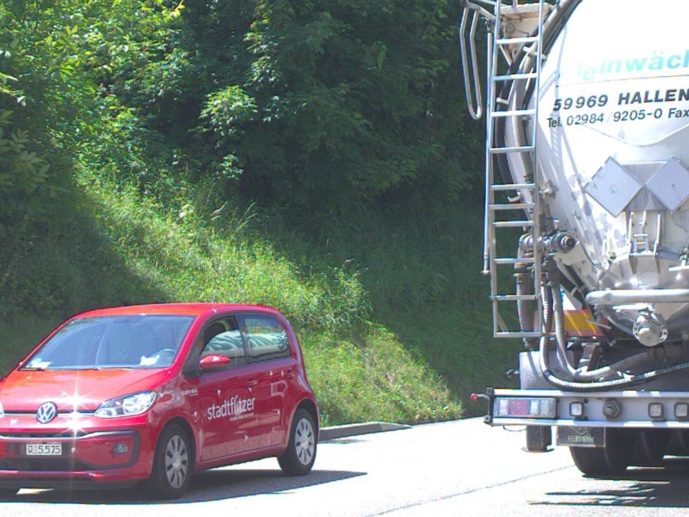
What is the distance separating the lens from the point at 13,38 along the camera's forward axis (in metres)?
24.0

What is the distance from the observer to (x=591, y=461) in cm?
1732

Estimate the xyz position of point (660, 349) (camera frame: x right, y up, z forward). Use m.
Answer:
(2.12, -0.61, 14.96)

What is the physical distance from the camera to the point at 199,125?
32584 mm

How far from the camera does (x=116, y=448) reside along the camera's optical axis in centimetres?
1641

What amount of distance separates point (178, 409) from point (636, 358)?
351cm

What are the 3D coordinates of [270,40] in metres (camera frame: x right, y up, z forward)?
(-1.07, 3.13, 32.09)

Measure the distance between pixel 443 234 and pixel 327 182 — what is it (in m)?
4.56

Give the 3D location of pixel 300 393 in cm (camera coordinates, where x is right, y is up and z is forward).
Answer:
(-36, -110, 1820)

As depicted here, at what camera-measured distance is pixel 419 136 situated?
1410 inches

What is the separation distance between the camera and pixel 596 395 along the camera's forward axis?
15378 millimetres

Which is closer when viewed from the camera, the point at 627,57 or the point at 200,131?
the point at 627,57

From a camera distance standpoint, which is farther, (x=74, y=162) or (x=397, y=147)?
(x=397, y=147)

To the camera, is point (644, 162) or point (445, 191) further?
point (445, 191)

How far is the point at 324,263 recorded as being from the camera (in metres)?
30.8

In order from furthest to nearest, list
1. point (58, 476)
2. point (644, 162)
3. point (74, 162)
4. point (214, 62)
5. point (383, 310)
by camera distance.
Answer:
point (214, 62) → point (383, 310) → point (74, 162) → point (58, 476) → point (644, 162)

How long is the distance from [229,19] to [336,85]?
194cm

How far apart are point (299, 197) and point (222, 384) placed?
49.1ft

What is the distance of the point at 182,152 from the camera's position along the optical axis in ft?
100

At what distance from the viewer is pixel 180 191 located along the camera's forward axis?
97.5ft

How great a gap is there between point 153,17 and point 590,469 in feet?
36.1

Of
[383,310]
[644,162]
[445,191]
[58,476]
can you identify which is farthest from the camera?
[445,191]

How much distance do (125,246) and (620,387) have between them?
40.0 ft
